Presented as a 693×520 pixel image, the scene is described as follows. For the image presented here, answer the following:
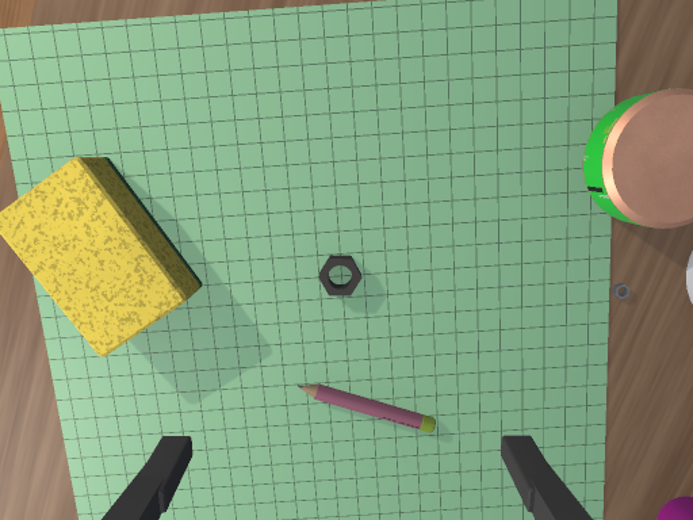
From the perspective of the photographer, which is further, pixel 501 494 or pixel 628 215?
pixel 501 494

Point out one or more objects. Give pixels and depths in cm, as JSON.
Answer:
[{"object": "marker", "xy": [370, 406], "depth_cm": 37.7}, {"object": "nut", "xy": [334, 287], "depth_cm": 35.8}, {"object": "can", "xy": [644, 160], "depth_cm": 32.0}, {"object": "sponge", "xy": [98, 252], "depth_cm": 32.4}]

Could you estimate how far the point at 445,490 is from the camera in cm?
40.1

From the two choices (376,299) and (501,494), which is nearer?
(376,299)

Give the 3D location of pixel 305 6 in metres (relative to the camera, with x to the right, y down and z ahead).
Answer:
(-0.026, -0.163, 0.337)

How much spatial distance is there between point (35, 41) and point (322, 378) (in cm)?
29.5

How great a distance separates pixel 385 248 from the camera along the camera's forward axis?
366 mm

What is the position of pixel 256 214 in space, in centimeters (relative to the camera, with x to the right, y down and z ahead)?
(-6.2, -3.1, 36.1)

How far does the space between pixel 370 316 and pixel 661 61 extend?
0.840ft

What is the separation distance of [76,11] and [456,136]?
0.850 ft

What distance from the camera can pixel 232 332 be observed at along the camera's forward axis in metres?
0.377

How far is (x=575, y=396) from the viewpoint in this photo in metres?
0.387

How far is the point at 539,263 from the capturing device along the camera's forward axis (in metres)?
0.368

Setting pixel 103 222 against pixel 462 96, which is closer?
pixel 103 222

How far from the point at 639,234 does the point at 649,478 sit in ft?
0.624

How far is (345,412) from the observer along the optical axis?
1.276ft

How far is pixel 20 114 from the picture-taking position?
34.8cm

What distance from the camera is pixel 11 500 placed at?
1.326ft
